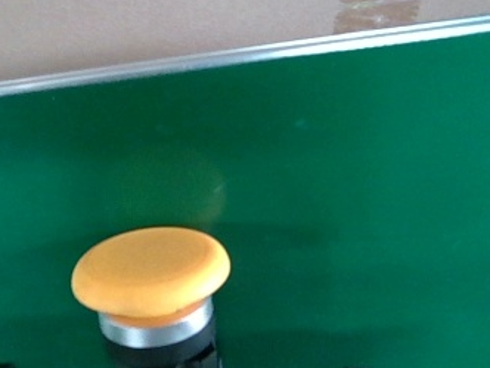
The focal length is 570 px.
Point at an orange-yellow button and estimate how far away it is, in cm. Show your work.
Position in the image: (155, 271)
Edge pixels: (74, 272), (228, 272)
Apparent span = 228 - 74 = 154 px
Real span ~ 3.8 cm
Depth = focal length * real span / apparent span = 570 * 3.8 / 154 = 14.1 cm
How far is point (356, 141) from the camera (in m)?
0.148
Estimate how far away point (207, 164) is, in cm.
14.9
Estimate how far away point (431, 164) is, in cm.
15.0
